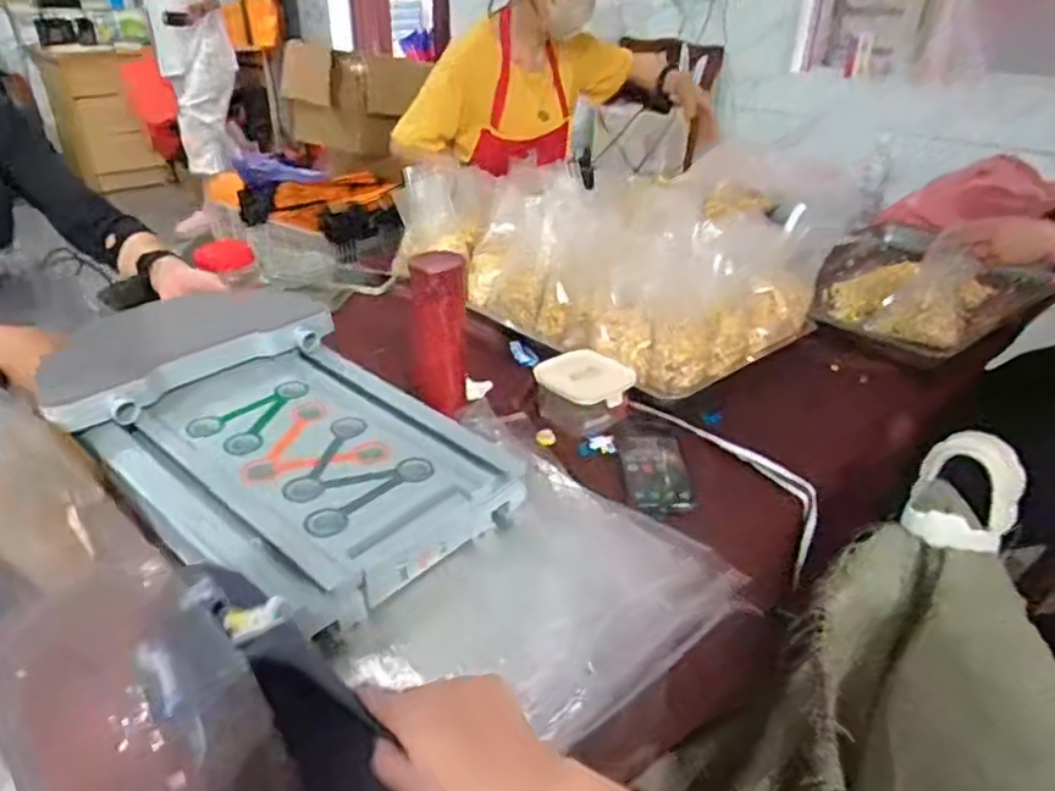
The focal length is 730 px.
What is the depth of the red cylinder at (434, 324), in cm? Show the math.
Endpoints: (438, 251), (442, 413)
True size ≈ 19.5 cm
Apparent size = √((442 − 438)² + (413 − 251)²) = 162 px
Distance = focal length × true size ÷ apparent size = 730 × 19.5 ÷ 162 = 87.9 cm
